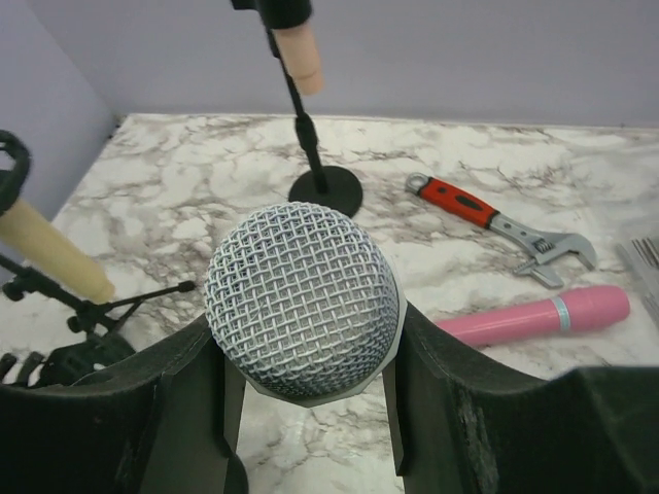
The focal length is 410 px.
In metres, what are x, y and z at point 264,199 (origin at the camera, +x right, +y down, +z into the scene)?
(-0.104, -0.076, 0.616)

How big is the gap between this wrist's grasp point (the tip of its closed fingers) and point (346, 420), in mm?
323

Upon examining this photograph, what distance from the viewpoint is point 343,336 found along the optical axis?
94mm

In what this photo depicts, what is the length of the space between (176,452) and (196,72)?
0.730 meters

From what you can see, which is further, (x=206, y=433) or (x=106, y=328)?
(x=106, y=328)

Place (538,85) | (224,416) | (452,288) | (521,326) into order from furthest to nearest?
(538,85) > (452,288) > (521,326) > (224,416)

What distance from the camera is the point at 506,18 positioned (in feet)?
1.630

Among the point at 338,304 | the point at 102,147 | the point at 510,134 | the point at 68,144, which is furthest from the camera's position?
the point at 102,147

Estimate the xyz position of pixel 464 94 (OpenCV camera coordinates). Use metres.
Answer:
(0.198, -0.232, 0.601)

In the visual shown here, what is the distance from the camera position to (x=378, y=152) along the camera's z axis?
24.66 inches

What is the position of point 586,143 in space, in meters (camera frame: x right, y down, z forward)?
(0.360, -0.149, 0.566)

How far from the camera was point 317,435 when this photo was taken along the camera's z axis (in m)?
0.425

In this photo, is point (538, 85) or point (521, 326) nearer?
point (521, 326)

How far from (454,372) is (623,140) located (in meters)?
0.640

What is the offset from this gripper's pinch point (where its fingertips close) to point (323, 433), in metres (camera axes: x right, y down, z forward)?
(-0.003, 0.175, 0.276)

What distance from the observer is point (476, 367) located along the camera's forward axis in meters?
0.077

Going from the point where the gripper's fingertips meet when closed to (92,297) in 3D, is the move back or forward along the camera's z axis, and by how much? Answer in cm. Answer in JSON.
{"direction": "forward", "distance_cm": 23.8}

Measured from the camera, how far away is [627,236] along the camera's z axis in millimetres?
479

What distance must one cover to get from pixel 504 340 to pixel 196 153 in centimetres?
56.5

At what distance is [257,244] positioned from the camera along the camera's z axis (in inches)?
3.94

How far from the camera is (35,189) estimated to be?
0.688m

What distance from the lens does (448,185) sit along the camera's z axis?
1.801ft

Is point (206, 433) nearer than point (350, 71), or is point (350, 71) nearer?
point (206, 433)

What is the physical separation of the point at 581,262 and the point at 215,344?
1.589 feet

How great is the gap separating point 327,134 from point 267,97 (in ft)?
0.437

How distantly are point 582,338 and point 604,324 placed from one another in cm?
2.9

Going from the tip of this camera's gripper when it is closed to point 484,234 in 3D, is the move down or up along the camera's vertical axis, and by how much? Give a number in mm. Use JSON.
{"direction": "up", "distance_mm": 39}
